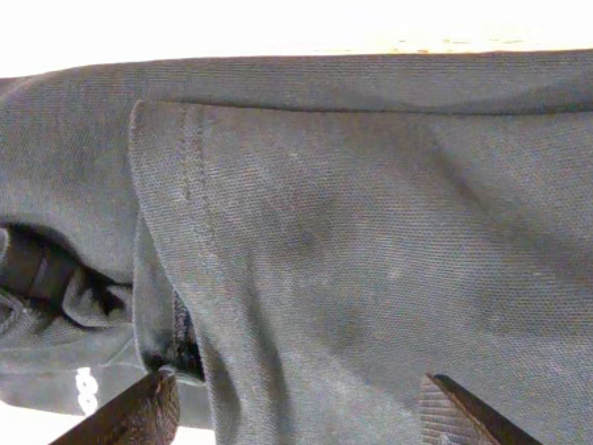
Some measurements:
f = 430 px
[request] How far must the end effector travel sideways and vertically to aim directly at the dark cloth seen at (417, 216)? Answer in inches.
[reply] 1.4 inches right / 0.9 inches up
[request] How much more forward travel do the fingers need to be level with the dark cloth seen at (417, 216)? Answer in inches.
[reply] roughly 1.9 inches
